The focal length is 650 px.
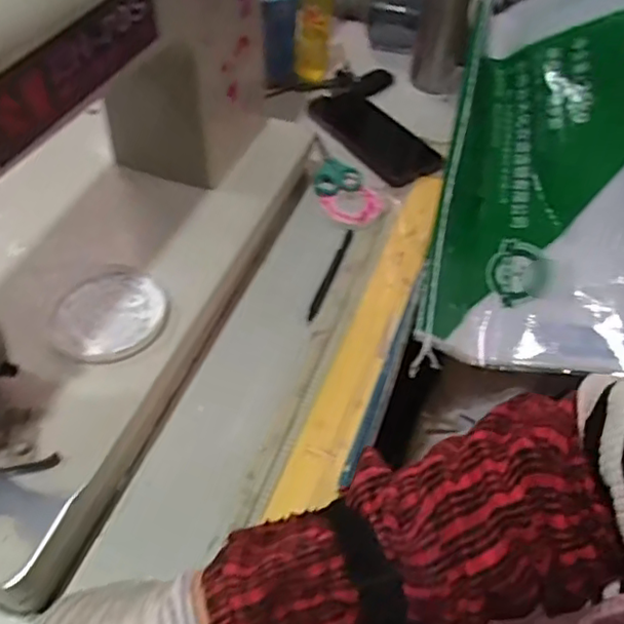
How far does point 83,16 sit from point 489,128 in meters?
0.52

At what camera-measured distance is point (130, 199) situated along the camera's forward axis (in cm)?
57.9

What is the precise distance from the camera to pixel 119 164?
619 millimetres

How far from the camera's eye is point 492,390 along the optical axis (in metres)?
0.75

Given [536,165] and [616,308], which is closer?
[616,308]

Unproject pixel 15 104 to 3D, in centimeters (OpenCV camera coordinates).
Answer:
(-15.3, -10.7, 33.7)

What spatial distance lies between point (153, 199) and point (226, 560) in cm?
35.4

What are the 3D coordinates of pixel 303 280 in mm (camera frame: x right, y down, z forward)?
(-8, -29, 603)

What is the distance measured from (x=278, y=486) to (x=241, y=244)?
0.25 metres

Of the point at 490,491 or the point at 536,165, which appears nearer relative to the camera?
the point at 490,491

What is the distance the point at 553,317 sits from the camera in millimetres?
682

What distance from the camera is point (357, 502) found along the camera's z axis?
338 mm

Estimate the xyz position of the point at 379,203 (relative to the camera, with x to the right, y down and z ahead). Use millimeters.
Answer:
(69, -112, 673)

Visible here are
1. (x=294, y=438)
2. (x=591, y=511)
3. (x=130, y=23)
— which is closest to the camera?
(x=591, y=511)

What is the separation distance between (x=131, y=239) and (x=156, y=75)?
0.13 m

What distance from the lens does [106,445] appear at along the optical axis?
434 mm

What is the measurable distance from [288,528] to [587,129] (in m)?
0.58

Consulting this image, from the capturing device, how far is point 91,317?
0.50m

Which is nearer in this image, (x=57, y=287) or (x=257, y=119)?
(x=57, y=287)

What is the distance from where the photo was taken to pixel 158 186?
593 millimetres

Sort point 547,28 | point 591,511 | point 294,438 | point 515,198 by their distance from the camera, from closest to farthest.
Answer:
point 591,511 < point 294,438 < point 515,198 < point 547,28

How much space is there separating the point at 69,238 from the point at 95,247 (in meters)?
0.03

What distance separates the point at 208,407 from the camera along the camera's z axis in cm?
50.6
